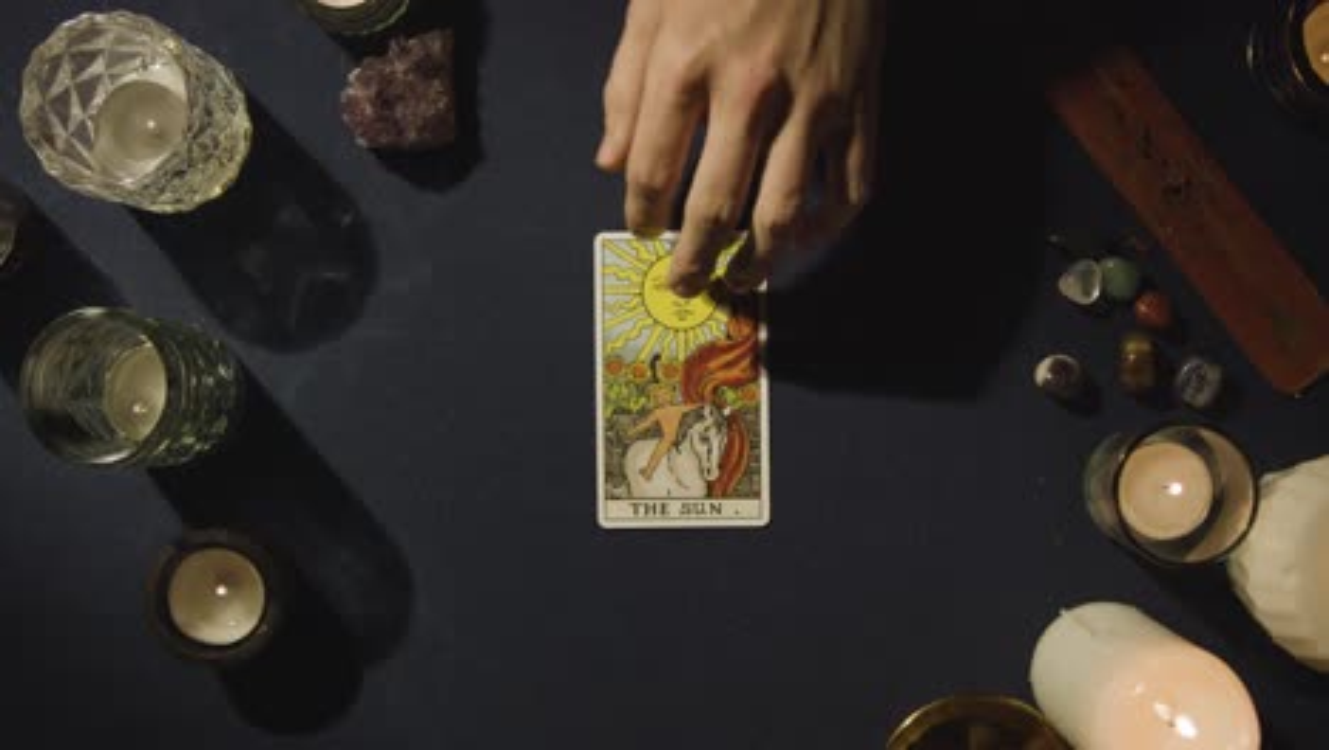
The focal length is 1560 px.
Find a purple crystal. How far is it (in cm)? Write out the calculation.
Pixel: (404, 95)
Edge pixels: (359, 143), (450, 29)
Apparent size = sqrt((450 - 359)^2 + (143 - 29)^2) = 146 px
True size: about 5.7 cm
Distance = focal length * true size / apparent size = 1560 * 5.7 / 146 = 60.9 cm
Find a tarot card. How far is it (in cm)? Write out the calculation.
Pixel: (677, 396)
Edge pixels: (648, 240), (702, 526)
Apparent size = sqrt((702 - 648)^2 + (526 - 240)^2) = 291 px
True size: about 11.7 cm
Distance = focal length * true size / apparent size = 1560 * 11.7 / 291 = 62.7 cm
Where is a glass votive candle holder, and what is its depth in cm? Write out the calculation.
Pixel: (134, 115)
Edge pixels: (29, 66), (242, 163)
Apparent size = sqrt((242 - 29)^2 + (163 - 66)^2) = 234 px
True size: about 9.0 cm
Distance = focal length * true size / apparent size = 1560 * 9.0 / 234 = 60.0 cm
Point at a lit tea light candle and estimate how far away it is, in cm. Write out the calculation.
Pixel: (217, 598)
Edge pixels: (203, 532), (231, 660)
Apparent size = sqrt((231 - 203)^2 + (660 - 532)^2) = 131 px
True size: about 5.1 cm
Distance = focal length * true size / apparent size = 1560 * 5.1 / 131 = 60.7 cm
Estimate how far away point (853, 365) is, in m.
0.628
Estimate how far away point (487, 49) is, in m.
0.624
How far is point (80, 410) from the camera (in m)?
0.583
